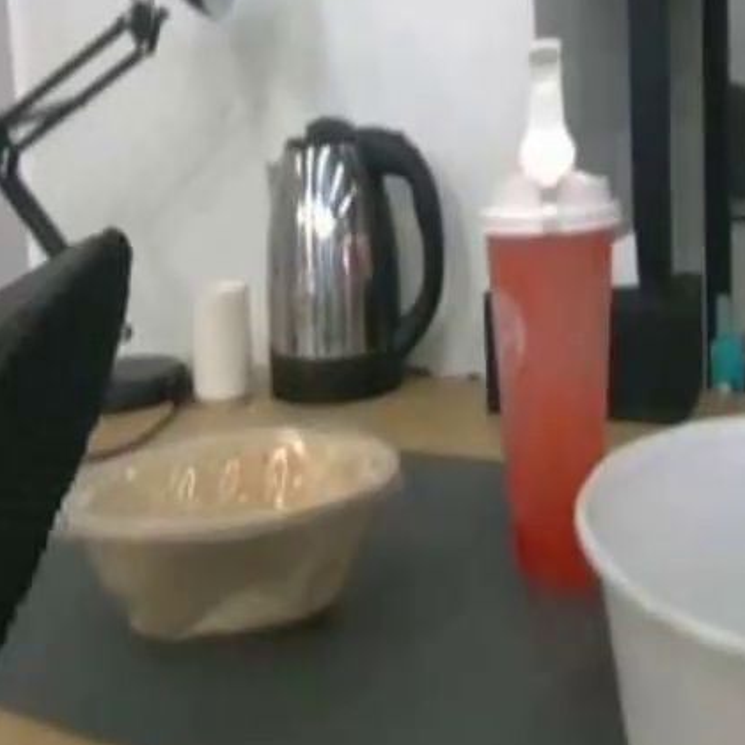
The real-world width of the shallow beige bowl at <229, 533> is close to 6 in.
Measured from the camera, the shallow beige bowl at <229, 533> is 18 in away.
